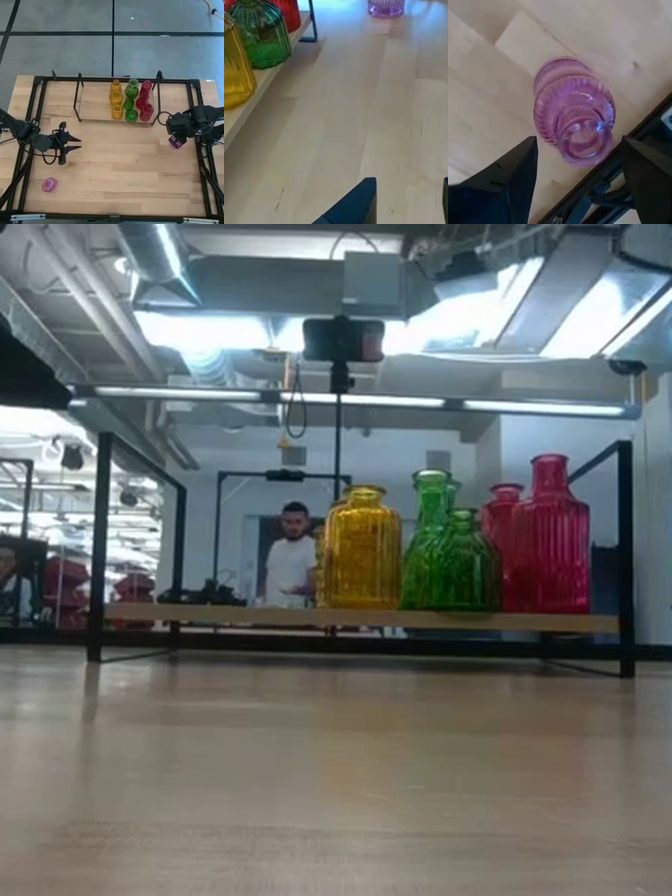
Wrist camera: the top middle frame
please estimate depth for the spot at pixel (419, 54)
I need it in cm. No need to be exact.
44 cm.

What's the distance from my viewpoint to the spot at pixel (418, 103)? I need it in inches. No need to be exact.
14 in.

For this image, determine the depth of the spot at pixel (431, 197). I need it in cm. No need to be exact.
27 cm.

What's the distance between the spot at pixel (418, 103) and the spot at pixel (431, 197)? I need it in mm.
130 mm.

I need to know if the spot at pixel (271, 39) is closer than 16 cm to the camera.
No.

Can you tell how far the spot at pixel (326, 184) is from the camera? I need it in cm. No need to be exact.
29 cm.

